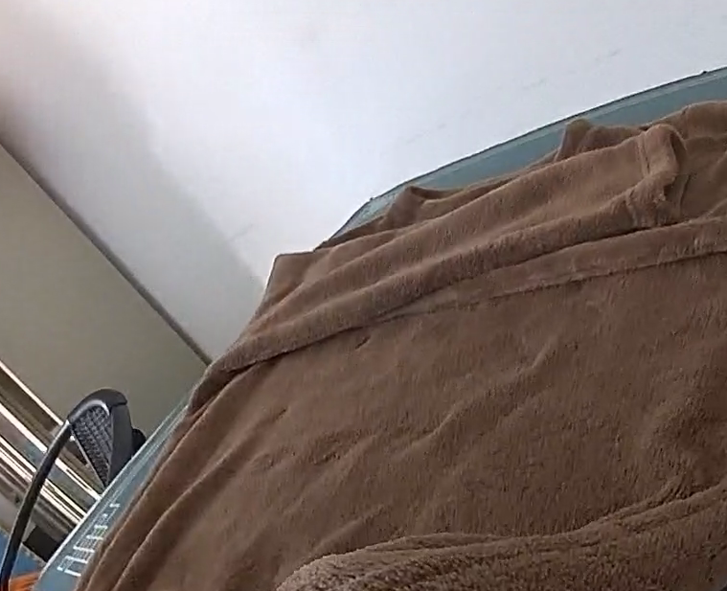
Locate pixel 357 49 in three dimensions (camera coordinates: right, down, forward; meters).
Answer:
(0.000, -0.367, 0.817)

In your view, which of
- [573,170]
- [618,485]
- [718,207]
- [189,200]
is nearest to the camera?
[618,485]

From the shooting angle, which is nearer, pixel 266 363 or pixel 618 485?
pixel 618 485

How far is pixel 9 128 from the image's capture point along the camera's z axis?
4.128 feet

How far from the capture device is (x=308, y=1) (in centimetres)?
79.8

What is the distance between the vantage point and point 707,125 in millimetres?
376

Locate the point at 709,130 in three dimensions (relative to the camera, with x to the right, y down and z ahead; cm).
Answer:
(25.0, -13.7, 36.9)

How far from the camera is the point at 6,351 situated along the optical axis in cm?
112.4

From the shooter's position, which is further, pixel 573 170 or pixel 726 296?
pixel 573 170

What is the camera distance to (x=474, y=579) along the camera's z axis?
3.83 inches

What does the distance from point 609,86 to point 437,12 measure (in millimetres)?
237

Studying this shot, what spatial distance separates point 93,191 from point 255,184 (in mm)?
479

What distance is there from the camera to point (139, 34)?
95.0 cm

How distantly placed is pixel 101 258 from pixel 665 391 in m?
1.42

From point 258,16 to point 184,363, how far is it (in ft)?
3.00

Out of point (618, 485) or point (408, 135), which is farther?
point (408, 135)

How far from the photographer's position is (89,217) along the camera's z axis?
1.35m

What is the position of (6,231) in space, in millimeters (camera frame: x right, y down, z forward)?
(-823, -201, 1212)

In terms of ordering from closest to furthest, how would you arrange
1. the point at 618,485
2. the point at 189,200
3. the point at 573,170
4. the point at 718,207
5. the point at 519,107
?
1. the point at 618,485
2. the point at 718,207
3. the point at 573,170
4. the point at 519,107
5. the point at 189,200

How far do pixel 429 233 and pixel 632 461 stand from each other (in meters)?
0.28

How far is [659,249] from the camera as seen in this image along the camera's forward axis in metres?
0.29

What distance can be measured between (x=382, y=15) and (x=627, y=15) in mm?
325

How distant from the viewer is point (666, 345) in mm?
234
